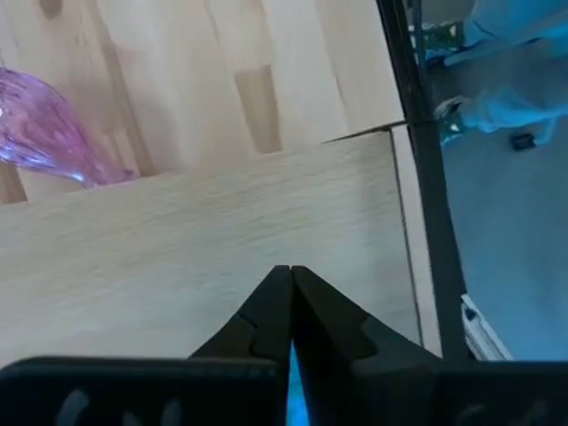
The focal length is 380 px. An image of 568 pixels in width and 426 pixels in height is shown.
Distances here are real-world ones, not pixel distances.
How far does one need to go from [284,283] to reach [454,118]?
1192mm

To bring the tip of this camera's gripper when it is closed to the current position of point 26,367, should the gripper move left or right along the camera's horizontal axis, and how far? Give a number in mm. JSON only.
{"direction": "left", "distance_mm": 26}

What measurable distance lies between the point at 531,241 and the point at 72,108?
135.0cm

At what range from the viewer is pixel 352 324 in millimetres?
71

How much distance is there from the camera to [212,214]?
170 mm

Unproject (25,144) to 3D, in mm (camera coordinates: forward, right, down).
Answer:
(235, -166, -44)

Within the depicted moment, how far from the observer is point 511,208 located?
122.1 centimetres

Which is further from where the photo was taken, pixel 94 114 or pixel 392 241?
pixel 94 114

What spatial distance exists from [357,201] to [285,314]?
4.58 inches

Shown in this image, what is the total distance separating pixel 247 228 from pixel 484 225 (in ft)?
3.973

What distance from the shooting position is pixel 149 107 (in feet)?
0.973

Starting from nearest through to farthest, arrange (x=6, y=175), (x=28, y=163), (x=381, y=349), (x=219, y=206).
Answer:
1. (x=381, y=349)
2. (x=219, y=206)
3. (x=28, y=163)
4. (x=6, y=175)

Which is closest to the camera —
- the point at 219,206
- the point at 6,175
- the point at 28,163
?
the point at 219,206

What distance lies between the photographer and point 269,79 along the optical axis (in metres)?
0.314

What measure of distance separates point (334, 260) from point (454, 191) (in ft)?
3.664

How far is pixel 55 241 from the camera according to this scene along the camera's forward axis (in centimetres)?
15.7

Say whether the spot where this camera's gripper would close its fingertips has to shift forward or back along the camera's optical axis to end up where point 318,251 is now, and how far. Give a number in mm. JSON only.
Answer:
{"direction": "forward", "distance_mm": 72}

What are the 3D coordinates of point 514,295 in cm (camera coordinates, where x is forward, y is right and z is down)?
(124.2, 72.1, 25.9)

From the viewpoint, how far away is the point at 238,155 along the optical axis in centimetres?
31.5

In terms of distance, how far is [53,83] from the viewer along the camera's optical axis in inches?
11.02

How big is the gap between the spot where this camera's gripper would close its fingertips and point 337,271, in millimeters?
78

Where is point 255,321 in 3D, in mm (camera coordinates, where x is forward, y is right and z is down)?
(70, -5, 20)

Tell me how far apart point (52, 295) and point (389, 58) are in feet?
1.009

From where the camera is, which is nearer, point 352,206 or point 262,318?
point 262,318

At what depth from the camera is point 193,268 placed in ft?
0.560

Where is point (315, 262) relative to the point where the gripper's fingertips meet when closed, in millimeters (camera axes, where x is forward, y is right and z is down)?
(72, 12, 3)
